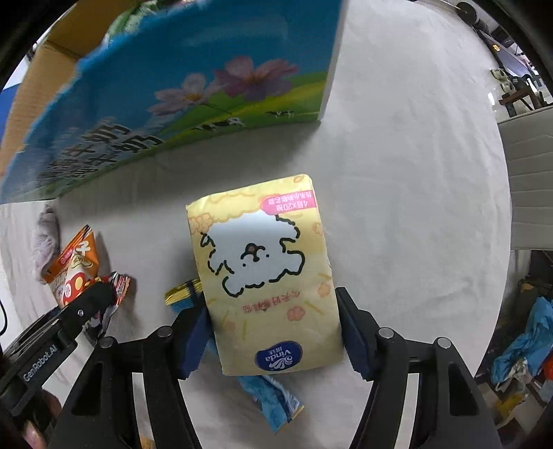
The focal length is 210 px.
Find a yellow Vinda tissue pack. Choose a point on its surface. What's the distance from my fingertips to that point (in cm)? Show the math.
Where the fingertips would meet: at (276, 293), depth ~ 12.9 cm
Yellow Vinda tissue pack: at (263, 273), depth ~ 8.6 cm
Forward = object depth - fingertip depth = 8.6 - 12.9 = -4.3 cm
Right of the fingertips ~ -0.6 cm
Down from the fingertips ~ -2.1 cm
Distance = sqrt(forward**2 + right**2 + down**2) = sqrt((-4.3)**2 + (-0.6)**2 + (-2.1)**2) = 4.8 cm
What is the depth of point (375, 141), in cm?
12.7
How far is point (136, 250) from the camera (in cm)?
15.0
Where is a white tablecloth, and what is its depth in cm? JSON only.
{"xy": [397, 207], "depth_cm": 12.9}
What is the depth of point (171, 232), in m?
0.146
